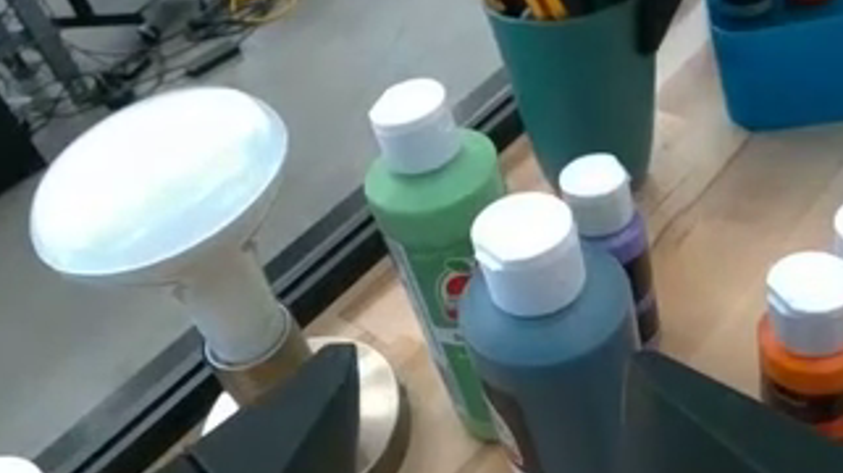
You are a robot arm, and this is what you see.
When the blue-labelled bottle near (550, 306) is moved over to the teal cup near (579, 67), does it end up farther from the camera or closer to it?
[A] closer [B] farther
[B] farther
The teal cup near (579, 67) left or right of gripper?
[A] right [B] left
[A] right
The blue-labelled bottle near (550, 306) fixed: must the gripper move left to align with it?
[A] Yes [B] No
[B] No
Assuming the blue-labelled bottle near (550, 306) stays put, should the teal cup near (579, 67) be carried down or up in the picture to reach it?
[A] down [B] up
[A] down
